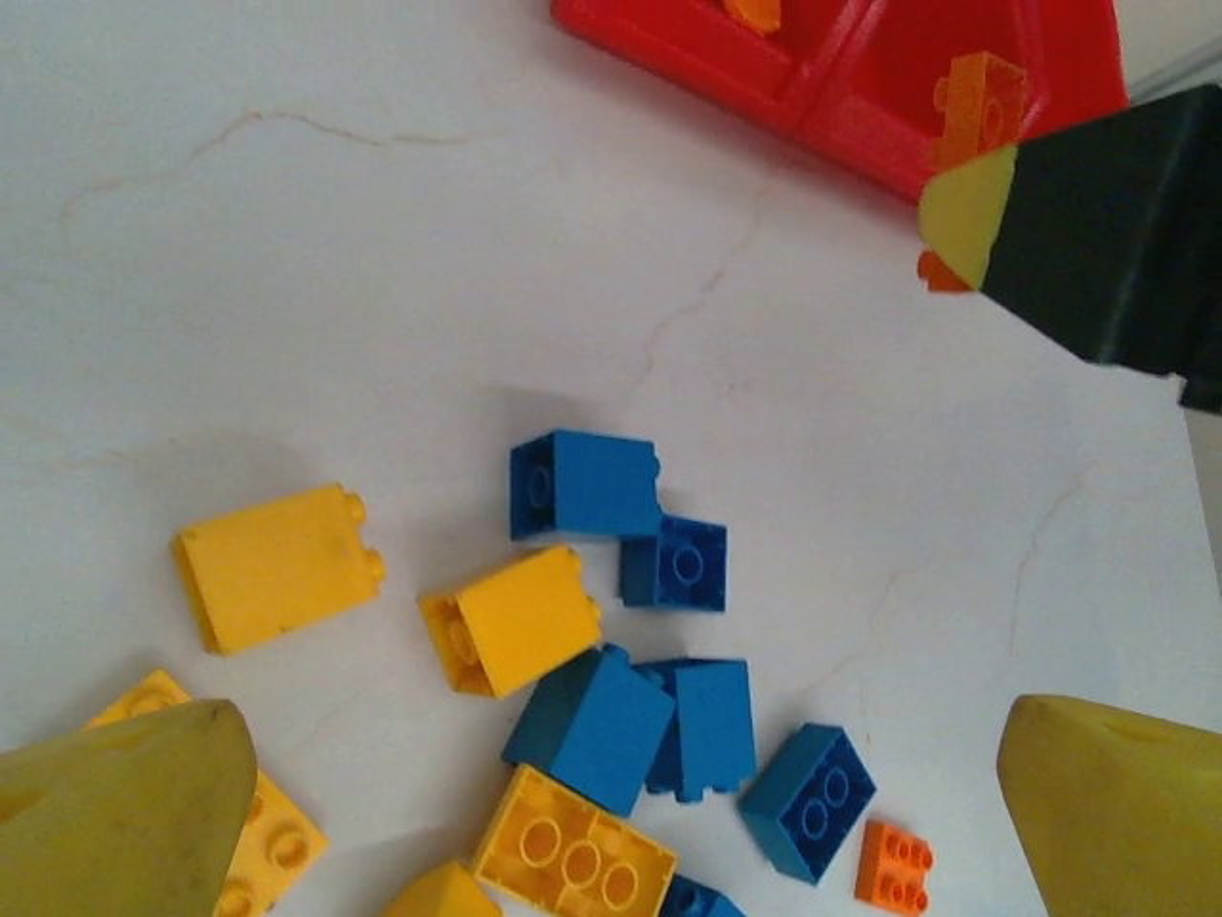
Prompt: Looking at the yellow brick at <273, 568>, would the blue lego at <812, 791> have to come closer to the camera or go farther from it to end up there?
1: farther 2: closer
Response: 2

Prompt: For the yellow brick at <273, 568>, the stationary target, which direction must the blue lego at <812, 791> be moved horizontally in the image?
1: right 2: left
Response: 2

Prompt: Please say whether the blue brick at <575, 482> is too wide for gripper fingers that open to 3 in.
1: Yes 2: No
Response: 2

Prompt: In the photo, is the yellow brick at <273, 568> further right or further left than the blue brick at <575, 482>?
1: left 2: right
Response: 1

Prompt: As seen in the frame, should the blue lego at <812, 791> be carried up or down to reach the blue brick at <575, 482>?
1: down 2: up
Response: 2

Prompt: In the image, is the blue lego at <812, 791> down or up with respect to the yellow brick at <273, 568>?
1: down 2: up
Response: 1

